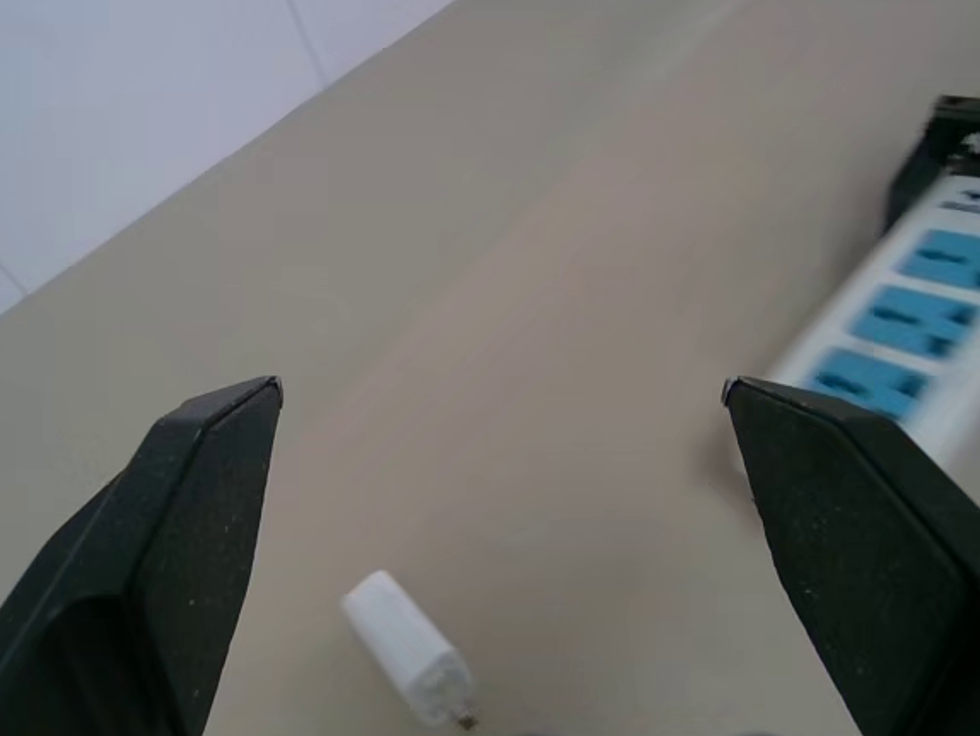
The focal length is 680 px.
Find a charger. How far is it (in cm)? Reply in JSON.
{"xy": [403, 648], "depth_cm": 22.7}
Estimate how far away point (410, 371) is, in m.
0.366
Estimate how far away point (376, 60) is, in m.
0.750
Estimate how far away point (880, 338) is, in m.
0.240
